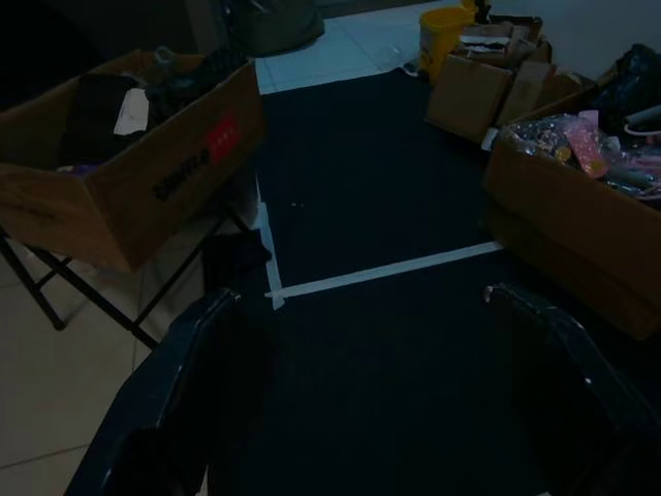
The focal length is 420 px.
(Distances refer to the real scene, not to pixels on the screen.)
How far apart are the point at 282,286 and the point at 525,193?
0.66 metres

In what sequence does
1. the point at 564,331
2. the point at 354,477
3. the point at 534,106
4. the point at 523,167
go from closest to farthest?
the point at 564,331, the point at 354,477, the point at 523,167, the point at 534,106

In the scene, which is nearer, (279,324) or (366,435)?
(366,435)

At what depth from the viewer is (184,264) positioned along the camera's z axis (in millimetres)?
1021

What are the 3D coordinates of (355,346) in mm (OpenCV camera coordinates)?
(50, 232, 1007)

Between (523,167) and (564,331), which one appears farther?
(523,167)

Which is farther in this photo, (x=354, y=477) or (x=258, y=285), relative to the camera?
(x=258, y=285)

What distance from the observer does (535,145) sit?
94.3 centimetres

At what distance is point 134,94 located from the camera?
76.8cm

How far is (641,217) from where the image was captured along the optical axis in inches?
32.45

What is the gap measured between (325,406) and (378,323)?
0.793ft

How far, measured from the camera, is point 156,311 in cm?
113.2

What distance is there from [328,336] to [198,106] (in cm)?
59.1

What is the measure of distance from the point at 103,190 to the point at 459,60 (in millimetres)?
1253

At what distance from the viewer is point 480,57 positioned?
1.38 m

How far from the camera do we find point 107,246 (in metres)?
0.64

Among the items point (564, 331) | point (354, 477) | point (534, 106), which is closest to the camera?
point (564, 331)

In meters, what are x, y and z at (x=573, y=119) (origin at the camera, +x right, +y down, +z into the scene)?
(0.521, -0.283, 0.919)

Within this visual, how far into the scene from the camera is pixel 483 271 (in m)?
1.14

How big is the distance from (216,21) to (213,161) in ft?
1.69

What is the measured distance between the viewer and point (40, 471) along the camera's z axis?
88.1 centimetres

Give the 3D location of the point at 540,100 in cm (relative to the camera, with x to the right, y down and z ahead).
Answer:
(62.2, -44.8, 127.3)

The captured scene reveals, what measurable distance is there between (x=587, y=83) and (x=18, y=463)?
1.79 meters
